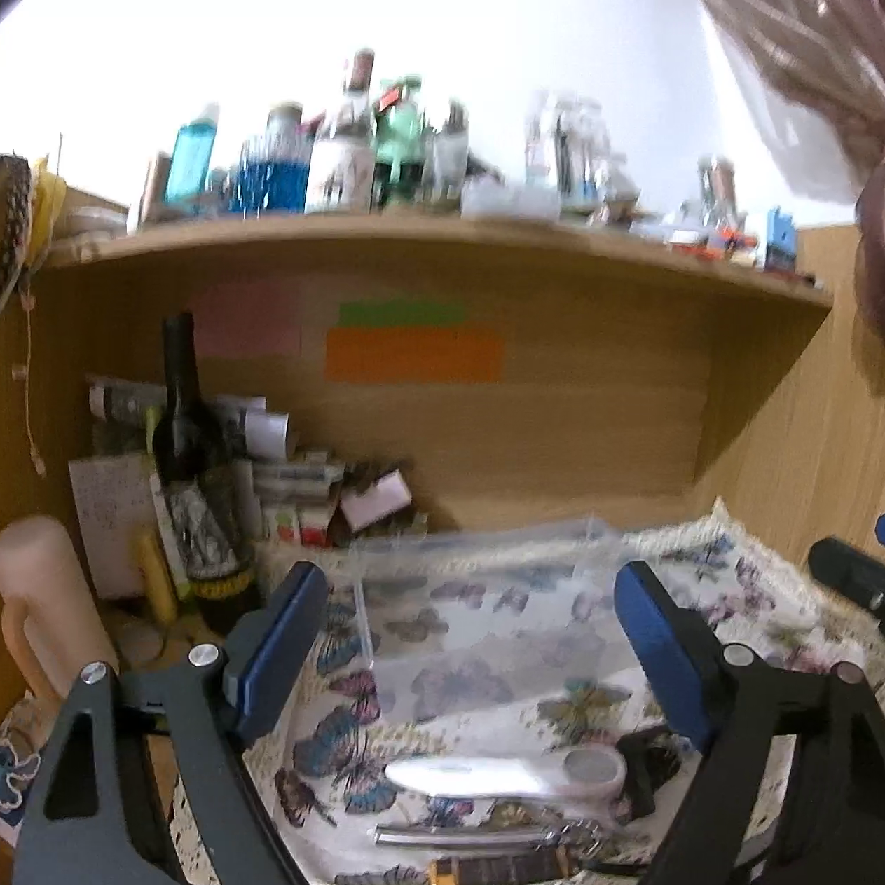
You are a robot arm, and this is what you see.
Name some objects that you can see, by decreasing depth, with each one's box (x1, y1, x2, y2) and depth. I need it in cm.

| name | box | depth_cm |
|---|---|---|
| orange paper | [325, 325, 504, 384] | 49.5 |
| clear plastic box | [352, 520, 637, 725] | 38.2 |
| green bottle | [374, 76, 425, 207] | 34.1 |
| dark wine bottle | [153, 313, 261, 635] | 28.9 |
| blue liquid bottle | [164, 102, 219, 204] | 26.7 |
| blue liquid bottle | [230, 136, 268, 217] | 24.5 |
| blue liquid bottle | [264, 102, 310, 212] | 24.5 |
| white handheld device | [385, 744, 626, 803] | 19.8 |

